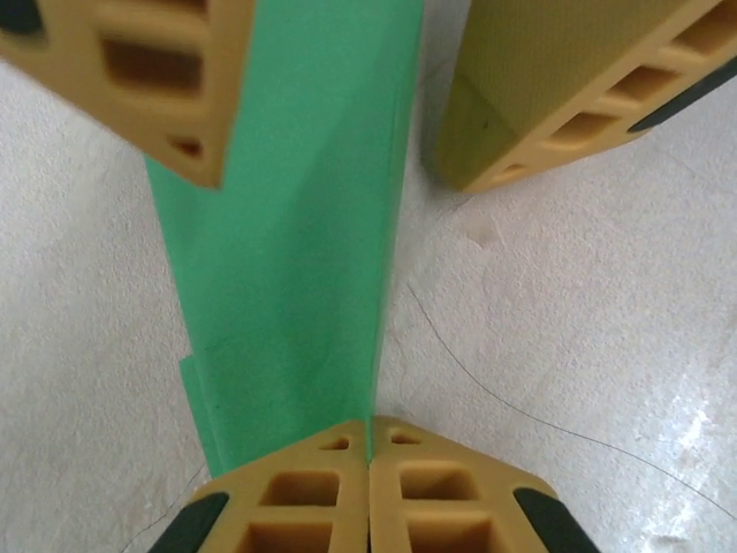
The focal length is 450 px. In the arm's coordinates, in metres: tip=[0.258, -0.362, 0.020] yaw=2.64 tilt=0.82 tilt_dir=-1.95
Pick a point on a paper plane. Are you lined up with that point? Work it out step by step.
Paper plane: at (287, 265)
Going straight down, the gripper lands at: (370, 437)
Error right in the picture ≈ -0.020 m
Error up in the picture ≈ 0.039 m
Picture right, in the arm's axes = (cos(yaw), sin(yaw)) = (cos(2.64), sin(2.64)) = (-0.877, 0.481)
Picture up, in the arm's axes = (-sin(yaw), cos(yaw)) = (-0.481, -0.877)
Move = error right × picture right + error up × picture up = -0.020 × (-0.877, 0.481) + 0.039 × (-0.481, -0.877) = (-0.001, -0.044) m
Target = tip + move = (0.258, -0.362) + (-0.001, -0.044) = (0.257, -0.406) m
Length of the move = √((-0.001)² + (-0.044)²) = 0.044 m
Lined up (within 0.02 m)? 0.044 ≥ 0.02, so no
